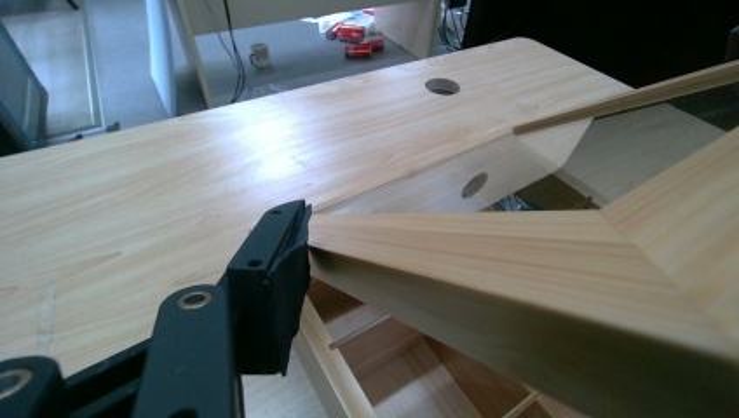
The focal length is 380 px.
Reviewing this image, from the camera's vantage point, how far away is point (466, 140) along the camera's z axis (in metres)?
0.445

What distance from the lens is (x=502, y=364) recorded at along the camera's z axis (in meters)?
0.064

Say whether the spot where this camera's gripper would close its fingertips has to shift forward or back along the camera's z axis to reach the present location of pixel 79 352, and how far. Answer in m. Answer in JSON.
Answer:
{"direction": "forward", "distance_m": 0.142}

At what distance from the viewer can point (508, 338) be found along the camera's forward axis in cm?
5.9

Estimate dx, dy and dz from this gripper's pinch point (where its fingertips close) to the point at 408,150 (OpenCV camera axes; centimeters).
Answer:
(3.4, -7.3, 31.4)

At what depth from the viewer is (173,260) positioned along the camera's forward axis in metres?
0.311

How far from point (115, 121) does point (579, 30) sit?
5.970ft

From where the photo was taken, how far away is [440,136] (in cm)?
44.7

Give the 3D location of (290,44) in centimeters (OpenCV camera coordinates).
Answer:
(-46.7, -97.0, 221.7)

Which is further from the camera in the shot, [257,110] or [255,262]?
[257,110]

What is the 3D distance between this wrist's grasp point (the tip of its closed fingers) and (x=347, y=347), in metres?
0.116

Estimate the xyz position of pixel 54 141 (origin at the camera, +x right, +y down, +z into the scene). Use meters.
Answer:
(-1.243, -0.266, 1.481)

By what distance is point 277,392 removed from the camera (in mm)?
242

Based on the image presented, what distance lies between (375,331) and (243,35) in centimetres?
247.2

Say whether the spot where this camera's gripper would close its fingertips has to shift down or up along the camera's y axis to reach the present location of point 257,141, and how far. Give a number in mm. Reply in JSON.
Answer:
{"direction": "up", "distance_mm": 84}

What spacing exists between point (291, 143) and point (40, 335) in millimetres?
273

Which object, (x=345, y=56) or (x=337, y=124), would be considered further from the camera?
(x=345, y=56)

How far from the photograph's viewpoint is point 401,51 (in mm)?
2201

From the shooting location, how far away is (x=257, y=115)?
468mm

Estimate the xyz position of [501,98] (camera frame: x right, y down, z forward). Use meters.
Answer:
(0.179, -0.151, 0.515)

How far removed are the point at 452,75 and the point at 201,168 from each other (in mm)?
373

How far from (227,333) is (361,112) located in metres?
0.445

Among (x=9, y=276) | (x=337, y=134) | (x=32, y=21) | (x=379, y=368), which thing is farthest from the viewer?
(x=32, y=21)

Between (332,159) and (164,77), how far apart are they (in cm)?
153.2

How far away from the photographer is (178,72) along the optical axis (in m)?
1.811

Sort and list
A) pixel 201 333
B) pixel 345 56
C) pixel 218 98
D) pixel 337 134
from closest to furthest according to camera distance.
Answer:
1. pixel 201 333
2. pixel 337 134
3. pixel 218 98
4. pixel 345 56

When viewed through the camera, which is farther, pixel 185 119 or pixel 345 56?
pixel 345 56
